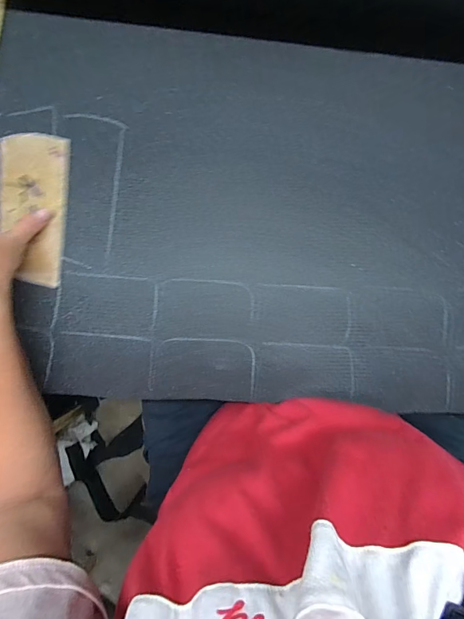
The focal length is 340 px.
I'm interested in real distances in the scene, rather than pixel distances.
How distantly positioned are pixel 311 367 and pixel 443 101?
34.4 cm

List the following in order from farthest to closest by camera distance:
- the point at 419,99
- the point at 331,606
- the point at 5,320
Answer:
1. the point at 419,99
2. the point at 5,320
3. the point at 331,606

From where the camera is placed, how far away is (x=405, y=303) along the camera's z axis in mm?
369

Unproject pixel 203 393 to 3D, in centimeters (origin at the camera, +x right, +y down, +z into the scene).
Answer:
(-3.0, 9.0, 37.4)

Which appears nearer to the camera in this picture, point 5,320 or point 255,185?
point 5,320

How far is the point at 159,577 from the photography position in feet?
0.70

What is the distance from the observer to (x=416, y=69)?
36.7 centimetres

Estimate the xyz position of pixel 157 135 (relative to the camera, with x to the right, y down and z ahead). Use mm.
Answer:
(-85, -201, 379)

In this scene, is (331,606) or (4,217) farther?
(4,217)

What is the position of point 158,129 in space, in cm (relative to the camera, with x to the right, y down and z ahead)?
(-8.4, -20.9, 37.9)

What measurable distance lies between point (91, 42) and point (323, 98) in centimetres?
28.0

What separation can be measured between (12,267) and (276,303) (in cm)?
27.0

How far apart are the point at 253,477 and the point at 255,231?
9.56 inches

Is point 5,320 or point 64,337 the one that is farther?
point 64,337

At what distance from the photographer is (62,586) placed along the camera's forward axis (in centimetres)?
23.3

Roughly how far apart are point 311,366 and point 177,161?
10.90 inches

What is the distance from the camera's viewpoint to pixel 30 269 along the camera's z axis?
0.37 metres

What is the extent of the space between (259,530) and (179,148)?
1.212 ft

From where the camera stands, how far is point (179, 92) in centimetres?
38.1

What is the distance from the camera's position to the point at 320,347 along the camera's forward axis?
0.37 m

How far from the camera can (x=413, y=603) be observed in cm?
16.1

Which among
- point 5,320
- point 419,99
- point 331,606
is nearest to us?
point 331,606

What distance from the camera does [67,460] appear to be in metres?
1.03
